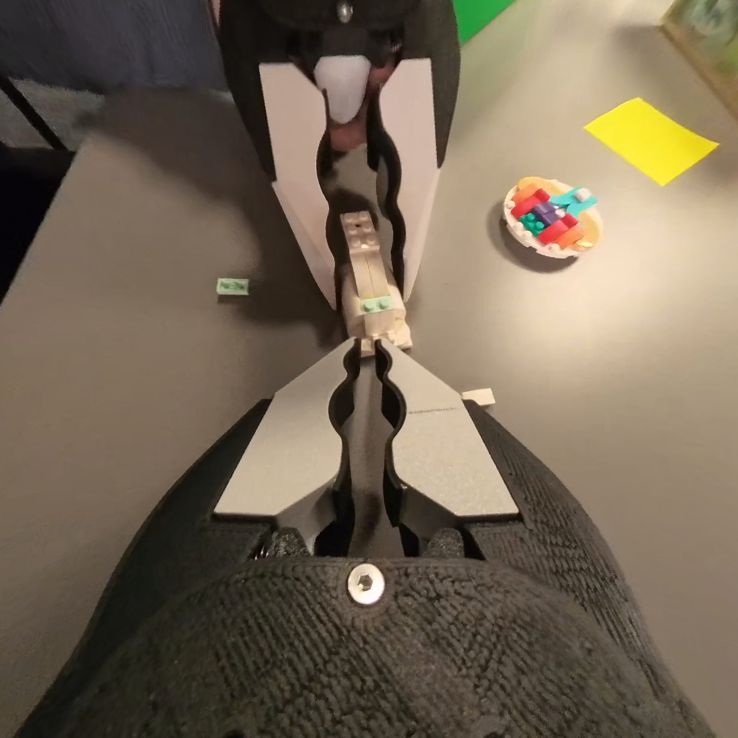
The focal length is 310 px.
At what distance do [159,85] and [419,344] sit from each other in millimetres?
274

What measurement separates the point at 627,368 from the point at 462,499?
0.17 meters

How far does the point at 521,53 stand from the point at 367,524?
1.342ft

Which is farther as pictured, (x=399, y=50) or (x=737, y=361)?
(x=737, y=361)

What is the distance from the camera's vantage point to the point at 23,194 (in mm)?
295

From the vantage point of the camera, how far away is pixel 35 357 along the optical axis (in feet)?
0.49

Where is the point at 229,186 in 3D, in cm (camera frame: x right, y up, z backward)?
(-8.9, 11.7, -19.8)

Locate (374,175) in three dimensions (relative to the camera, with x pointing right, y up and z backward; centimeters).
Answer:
(0.4, 13.3, -21.3)

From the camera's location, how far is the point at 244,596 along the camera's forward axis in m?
0.05

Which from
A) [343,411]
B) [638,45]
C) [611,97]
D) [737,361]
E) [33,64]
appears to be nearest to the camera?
[343,411]

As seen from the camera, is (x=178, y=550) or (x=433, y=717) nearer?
(x=433, y=717)

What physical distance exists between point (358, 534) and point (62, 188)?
0.26 metres

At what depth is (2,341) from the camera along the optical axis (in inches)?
5.94

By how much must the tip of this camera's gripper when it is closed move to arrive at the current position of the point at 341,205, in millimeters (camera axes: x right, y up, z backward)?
(-18, 93, -47)

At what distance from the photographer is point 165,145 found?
206 millimetres

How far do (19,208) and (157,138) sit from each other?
0.654ft

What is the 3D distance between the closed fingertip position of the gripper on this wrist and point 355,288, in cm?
3.0

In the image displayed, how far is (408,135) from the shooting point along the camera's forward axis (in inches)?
5.46

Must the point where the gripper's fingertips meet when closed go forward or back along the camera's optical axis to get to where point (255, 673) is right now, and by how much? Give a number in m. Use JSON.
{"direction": "back", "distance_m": 0.112}

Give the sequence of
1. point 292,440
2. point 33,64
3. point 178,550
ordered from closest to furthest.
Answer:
point 178,550, point 292,440, point 33,64

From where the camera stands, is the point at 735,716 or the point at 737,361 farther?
the point at 737,361

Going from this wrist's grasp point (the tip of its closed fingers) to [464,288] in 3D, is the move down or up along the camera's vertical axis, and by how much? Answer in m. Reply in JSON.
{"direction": "up", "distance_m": 0.035}

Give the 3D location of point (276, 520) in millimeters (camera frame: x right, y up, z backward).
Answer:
(-19, -31, -64)

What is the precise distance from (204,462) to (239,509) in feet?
0.06

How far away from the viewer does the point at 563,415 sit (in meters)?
0.16

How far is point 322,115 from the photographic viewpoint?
0.13 m

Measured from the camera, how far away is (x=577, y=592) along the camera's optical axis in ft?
0.17
